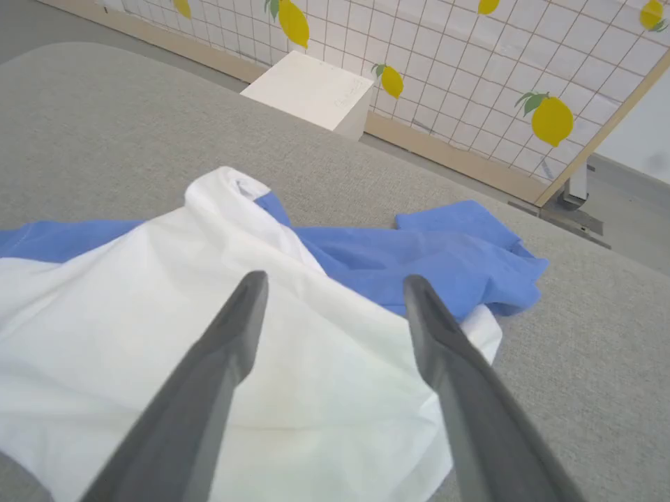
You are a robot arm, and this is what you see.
**Question:** how far is the point at (178,119) from the white cloth at (153,335) in real life
Answer in a sentence.
**Answer:** The real-world distance between the white cloth at (153,335) and the point at (178,119) is approximately 236 millimeters.

**Question:** Depth check: is the white cloth at (153,335) in front of the point at (178,119) from the camera's point of view? Reply YES or NO.
**Answer:** YES

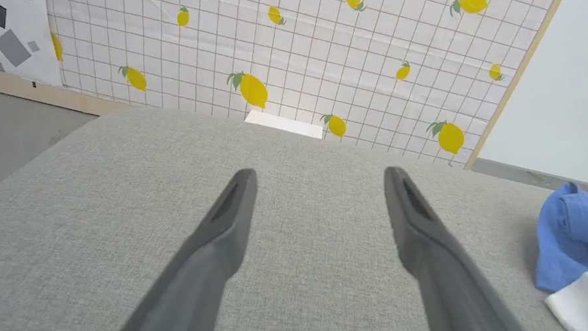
**Question:** how far is the point at (376,253) from the point at (90,274) in real life
Answer in a sentence.
**Answer:** The real-world distance between the point at (90,274) and the point at (376,253) is approximately 206 millimeters.

**Question:** Depth check: is the point at (147,231) in front of the point at (90,274) from the camera's point of view? Reply YES or NO.
**Answer:** NO

